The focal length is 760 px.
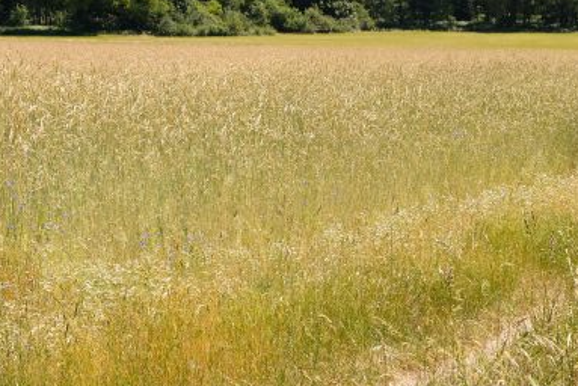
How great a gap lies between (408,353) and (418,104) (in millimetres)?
11410

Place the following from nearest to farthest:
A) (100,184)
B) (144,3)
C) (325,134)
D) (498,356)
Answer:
(498,356), (100,184), (325,134), (144,3)

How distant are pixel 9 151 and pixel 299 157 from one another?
4.21 metres

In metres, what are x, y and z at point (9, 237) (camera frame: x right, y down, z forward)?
(-2.94, 0.47, 8.42)

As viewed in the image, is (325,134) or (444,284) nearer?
(444,284)

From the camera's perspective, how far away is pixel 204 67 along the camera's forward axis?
78.4 feet

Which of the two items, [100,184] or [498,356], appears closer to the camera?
[498,356]

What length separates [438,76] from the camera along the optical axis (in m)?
23.1

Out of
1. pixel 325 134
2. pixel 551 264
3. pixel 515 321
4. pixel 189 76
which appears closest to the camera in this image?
pixel 515 321

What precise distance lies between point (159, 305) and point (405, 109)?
10.9 meters

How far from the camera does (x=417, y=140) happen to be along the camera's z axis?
1406 centimetres

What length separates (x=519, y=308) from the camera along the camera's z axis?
298 inches

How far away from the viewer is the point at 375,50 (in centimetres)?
3912

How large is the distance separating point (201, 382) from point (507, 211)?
5589 mm

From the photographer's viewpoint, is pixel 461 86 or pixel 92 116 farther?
pixel 461 86

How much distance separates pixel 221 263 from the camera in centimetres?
797

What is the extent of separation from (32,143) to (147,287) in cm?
508

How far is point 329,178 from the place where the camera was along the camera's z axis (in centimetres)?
1120

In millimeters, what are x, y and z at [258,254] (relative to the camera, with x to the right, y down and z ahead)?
(-318, 664, 8393)

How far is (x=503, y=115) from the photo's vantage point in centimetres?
1682

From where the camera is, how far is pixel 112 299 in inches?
275

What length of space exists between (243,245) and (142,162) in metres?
2.88

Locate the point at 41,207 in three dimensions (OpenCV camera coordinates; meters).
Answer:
(-2.84, 0.16, 9.14)
